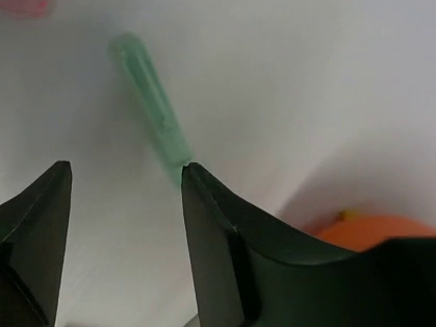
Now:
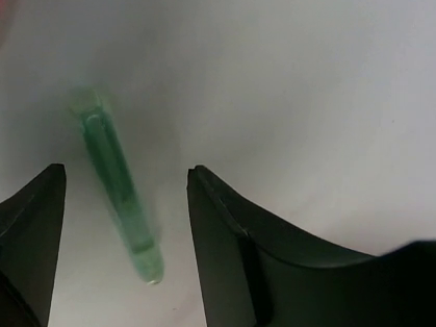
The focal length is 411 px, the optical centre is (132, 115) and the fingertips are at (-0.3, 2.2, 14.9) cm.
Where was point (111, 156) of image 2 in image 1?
[148, 82]
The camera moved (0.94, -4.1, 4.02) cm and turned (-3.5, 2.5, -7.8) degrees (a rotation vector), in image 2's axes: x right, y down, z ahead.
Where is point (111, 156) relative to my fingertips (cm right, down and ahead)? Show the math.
Same point in image 1: (148, 82)
Lens distortion: small
Corrected for the turn = (148, 82) rotated by (3.5, -2.5, 7.8) degrees = (136, 58)
Disparity in y = 58 - 156 = -98 px
Pixels from centre = 58 - 115 = -57 px
Depth = (focal length × move down - pixels from centre × move ahead) / disparity = (411 × (-4.1) - (-57) × 4.02) / (-98) = (-1685.1 - (-229.14)) / (-98) = -1455.96 / (-98) = 14.9 cm
Right of the camera = (x - centre x) × depth / focal length = (111 - 132) × 14.9 / 411 = -0.8 cm
Down from the camera = (y - centre y) × depth / focal length = (156 - 115) × 14.9 / 411 = 1.5 cm
From the fingertips = (right, down, depth) - fingertips = (-0.8, 1.5, 14.9) - (-0.3, 2.2, 14.9) = (-0.5, -0.7, 0.0) cm
Is that point where the fingertips would close? maybe
